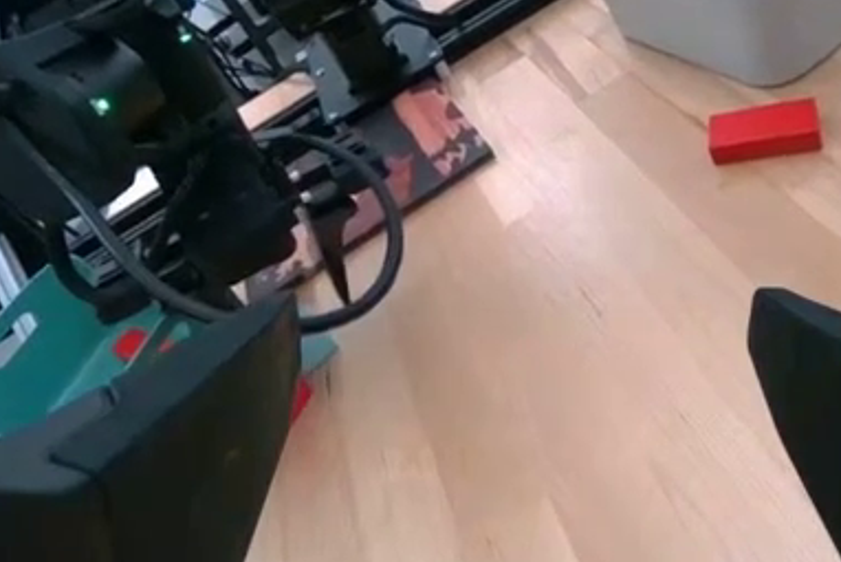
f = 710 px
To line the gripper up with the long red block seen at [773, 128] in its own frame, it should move 0.166 m to the right and 0.052 m down.
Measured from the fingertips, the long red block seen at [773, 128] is 0.349 m away.
